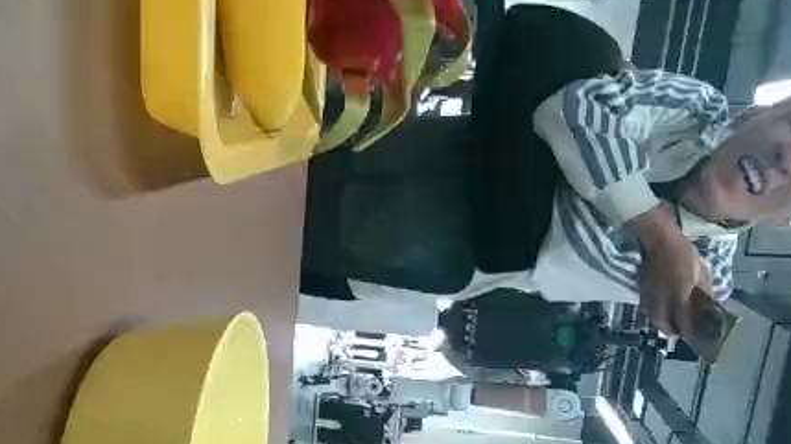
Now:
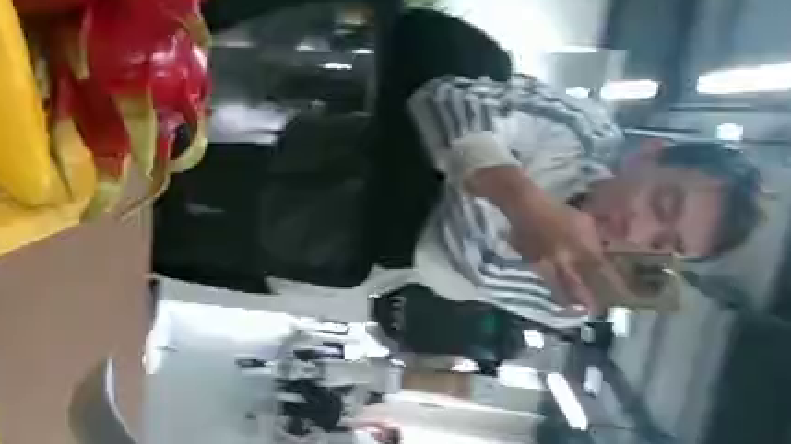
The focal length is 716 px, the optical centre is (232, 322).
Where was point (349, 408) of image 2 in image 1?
[388, 434]
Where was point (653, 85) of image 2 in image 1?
hidden
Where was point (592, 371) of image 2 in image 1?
[639, 395]
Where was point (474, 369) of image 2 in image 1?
[546, 383]
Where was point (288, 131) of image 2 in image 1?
hidden
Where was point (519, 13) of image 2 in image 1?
hidden
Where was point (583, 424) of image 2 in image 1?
out of view
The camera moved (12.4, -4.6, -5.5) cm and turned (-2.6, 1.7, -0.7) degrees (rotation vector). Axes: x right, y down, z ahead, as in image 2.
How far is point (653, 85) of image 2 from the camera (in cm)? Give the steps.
Match in image 1: hidden, so can't triangulate
Depth by eye: about 603.2 cm
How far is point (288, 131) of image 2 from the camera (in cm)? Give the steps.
Match in image 1: hidden, so can't triangulate
Depth by eye: about 130.5 cm
